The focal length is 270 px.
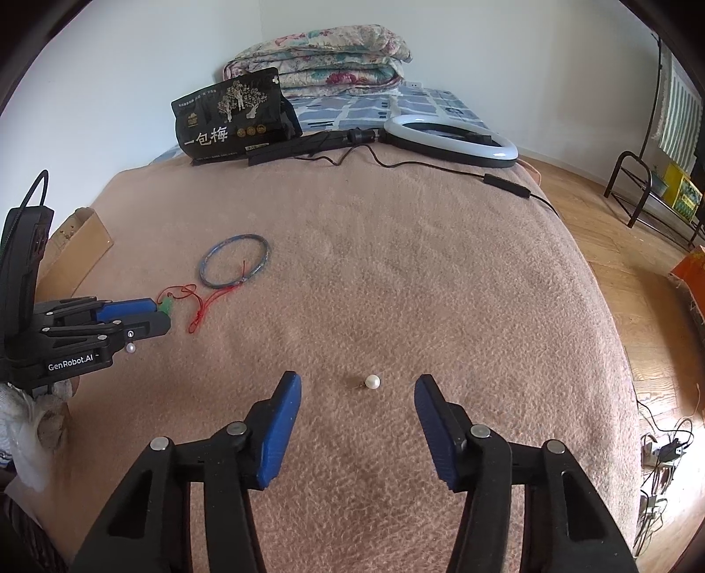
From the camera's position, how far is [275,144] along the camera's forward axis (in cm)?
35.6

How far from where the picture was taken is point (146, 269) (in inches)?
9.24

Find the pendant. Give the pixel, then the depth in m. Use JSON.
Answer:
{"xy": [165, 303], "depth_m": 0.201}

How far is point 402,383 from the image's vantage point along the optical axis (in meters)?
0.157

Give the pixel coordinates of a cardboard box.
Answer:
(76, 251)

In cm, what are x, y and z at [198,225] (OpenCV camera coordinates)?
(-18.6, -9.6, 27.5)

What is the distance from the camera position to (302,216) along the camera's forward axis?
265 millimetres

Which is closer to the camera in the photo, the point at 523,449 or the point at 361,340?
the point at 523,449

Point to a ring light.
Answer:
[449, 139]

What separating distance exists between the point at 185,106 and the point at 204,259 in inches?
14.57

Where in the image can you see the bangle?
[235, 260]

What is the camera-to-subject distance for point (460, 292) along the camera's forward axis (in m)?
0.195

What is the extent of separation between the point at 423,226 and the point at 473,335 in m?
0.121

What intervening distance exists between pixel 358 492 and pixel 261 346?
0.364 feet

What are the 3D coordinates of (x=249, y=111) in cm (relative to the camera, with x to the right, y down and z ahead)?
(-16.9, -31.4, 33.1)

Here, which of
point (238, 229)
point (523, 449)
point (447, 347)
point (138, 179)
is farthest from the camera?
point (138, 179)

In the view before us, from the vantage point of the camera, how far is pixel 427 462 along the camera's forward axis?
0.417 ft

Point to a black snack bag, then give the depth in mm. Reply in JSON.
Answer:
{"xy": [228, 117], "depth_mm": 339}

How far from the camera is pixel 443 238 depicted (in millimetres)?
234

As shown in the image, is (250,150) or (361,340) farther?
(250,150)

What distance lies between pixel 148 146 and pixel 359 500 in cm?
100.3

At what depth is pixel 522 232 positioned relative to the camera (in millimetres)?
241
